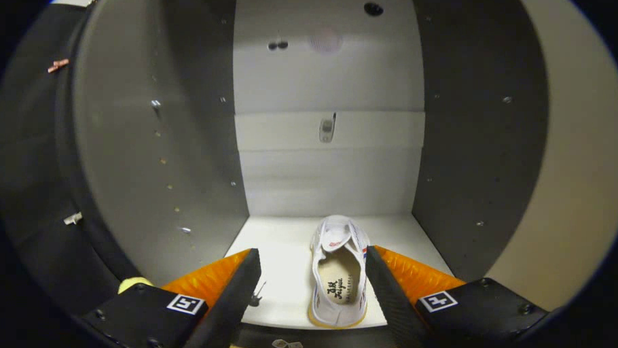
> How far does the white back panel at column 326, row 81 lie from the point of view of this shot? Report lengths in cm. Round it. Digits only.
35
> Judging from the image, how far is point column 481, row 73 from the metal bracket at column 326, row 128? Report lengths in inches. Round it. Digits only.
11
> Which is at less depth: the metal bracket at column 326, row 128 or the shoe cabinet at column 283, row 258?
shoe cabinet
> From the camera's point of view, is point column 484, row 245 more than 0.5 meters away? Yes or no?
no
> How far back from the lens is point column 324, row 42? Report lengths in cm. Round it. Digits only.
32
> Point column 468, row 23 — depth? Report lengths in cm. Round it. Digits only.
16
